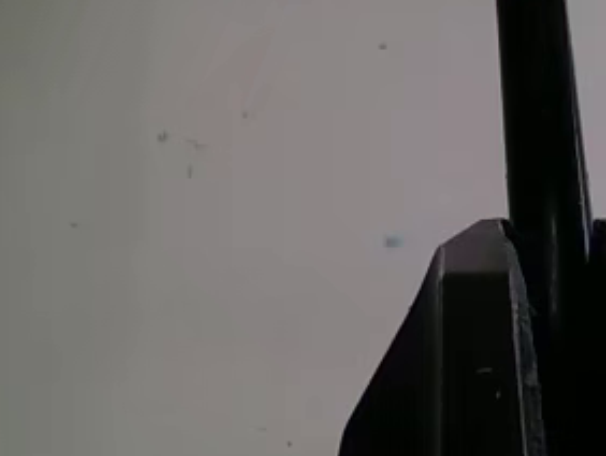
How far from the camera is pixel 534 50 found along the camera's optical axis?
97mm

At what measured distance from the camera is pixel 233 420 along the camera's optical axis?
175 millimetres

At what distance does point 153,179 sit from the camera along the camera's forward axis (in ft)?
0.651

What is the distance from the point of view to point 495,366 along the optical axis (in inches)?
2.51

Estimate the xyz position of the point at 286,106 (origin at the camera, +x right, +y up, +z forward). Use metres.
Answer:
(-0.003, 0.030, 0.214)

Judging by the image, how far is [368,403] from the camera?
0.067 meters

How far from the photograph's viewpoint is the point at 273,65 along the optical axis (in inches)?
8.63

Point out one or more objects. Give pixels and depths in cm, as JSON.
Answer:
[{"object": "marker", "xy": [540, 108], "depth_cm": 9.4}]

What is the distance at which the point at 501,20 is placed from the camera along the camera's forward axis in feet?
0.335

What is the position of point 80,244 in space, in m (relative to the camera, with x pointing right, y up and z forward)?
(-0.046, -0.003, 0.188)

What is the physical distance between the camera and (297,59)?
0.221 m
